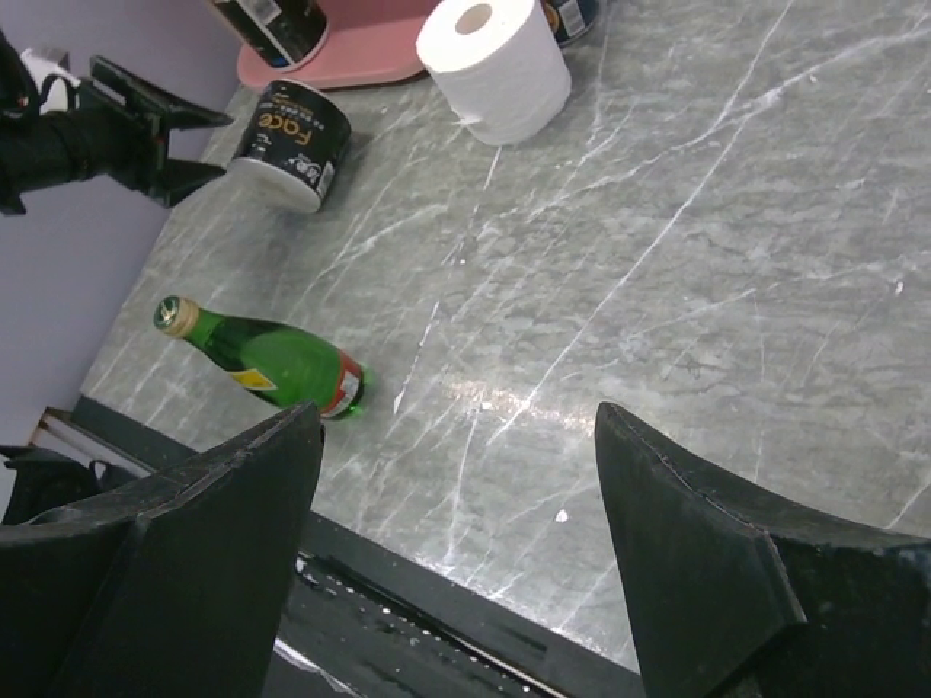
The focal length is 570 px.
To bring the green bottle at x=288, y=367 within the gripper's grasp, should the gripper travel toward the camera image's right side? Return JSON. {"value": "no"}
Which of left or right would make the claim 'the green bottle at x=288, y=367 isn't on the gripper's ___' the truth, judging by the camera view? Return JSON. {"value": "right"}
